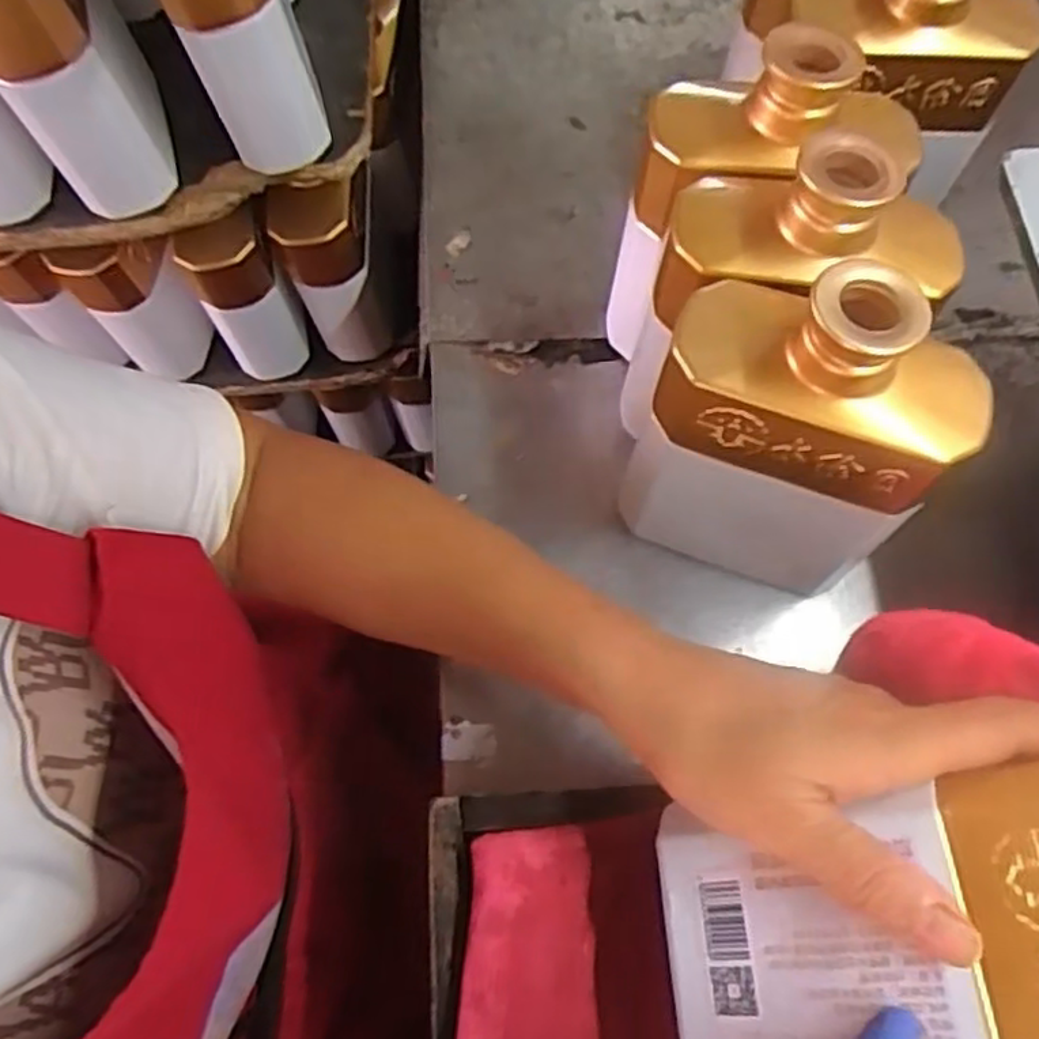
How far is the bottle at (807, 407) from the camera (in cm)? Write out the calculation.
Opposite edges: (877, 262), (766, 584)
True span ≈ 14.1 cm
Span in the image = √((877 - 766)² + (584 - 262)²) = 341 px
Focal length ≈ 840 px
Distance from the camera = focal length · true span / span in the image = 840 · 14.1 / 341 = 34.7 cm
